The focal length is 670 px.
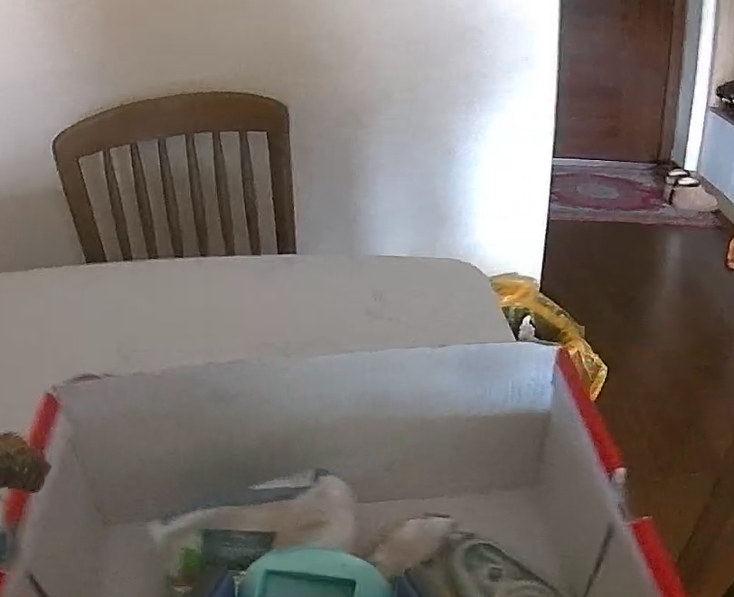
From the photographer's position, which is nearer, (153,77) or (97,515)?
(97,515)

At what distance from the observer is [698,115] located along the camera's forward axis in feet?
8.730

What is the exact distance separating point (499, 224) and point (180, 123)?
67.9cm

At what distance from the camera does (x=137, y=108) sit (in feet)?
3.824

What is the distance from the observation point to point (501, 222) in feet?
4.632

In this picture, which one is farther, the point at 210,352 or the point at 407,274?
the point at 407,274

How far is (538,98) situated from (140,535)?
1155mm

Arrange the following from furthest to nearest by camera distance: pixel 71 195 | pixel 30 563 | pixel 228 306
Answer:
pixel 71 195
pixel 228 306
pixel 30 563

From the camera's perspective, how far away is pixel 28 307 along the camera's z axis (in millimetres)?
614

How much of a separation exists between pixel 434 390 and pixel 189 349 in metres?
0.259

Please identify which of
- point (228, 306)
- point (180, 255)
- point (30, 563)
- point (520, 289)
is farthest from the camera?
point (520, 289)

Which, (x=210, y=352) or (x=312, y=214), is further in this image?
(x=312, y=214)

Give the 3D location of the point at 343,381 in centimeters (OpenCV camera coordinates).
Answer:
(-1.2, 4.3, 34.6)

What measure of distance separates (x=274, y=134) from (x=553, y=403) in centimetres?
93.8

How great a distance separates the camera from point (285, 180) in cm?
122.5

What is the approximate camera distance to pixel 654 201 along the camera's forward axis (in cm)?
262.8

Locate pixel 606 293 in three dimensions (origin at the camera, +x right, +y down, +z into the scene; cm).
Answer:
(75.7, -3.6, 205.2)

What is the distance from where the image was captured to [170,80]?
121.8 cm

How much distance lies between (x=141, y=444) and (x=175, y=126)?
3.137 feet

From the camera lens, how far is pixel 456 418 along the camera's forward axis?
1.191ft

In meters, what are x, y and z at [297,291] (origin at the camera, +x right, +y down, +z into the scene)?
(-0.062, -0.007, 0.606)

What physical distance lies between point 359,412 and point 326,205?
105.2cm

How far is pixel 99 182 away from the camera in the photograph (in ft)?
4.040
